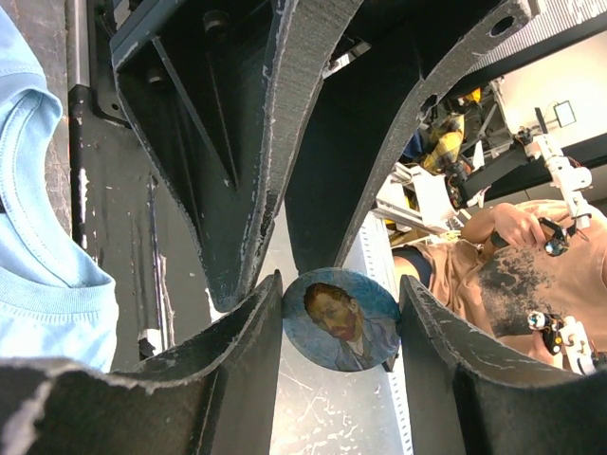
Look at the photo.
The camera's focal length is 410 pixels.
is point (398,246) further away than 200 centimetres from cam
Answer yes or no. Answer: No
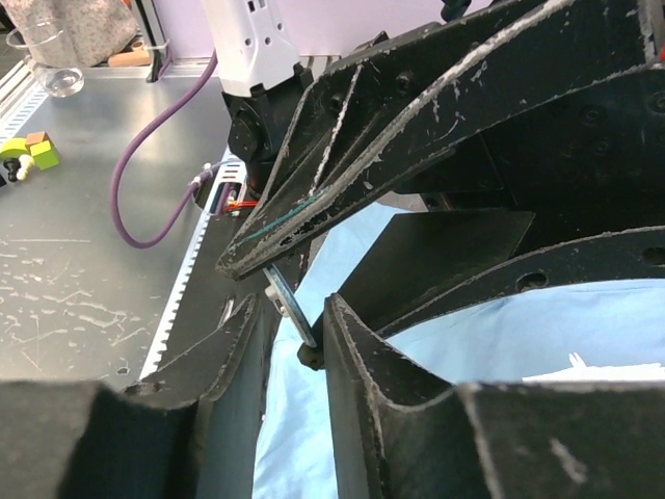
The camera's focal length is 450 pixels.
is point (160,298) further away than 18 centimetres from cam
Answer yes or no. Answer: Yes
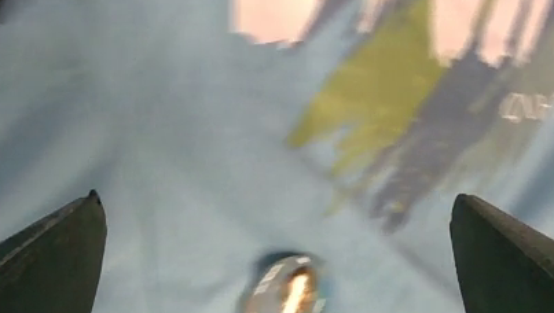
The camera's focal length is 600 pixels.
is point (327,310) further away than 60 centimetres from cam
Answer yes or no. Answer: No
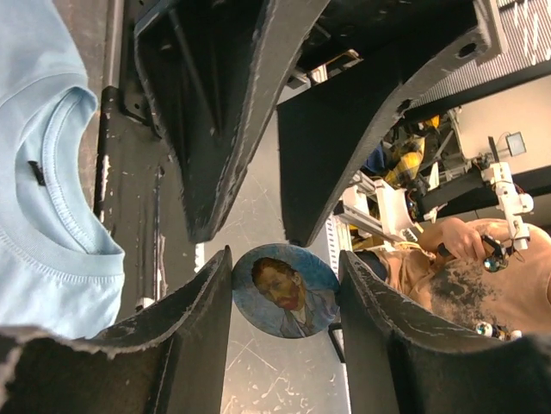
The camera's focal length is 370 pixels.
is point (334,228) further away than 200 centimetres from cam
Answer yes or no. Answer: No
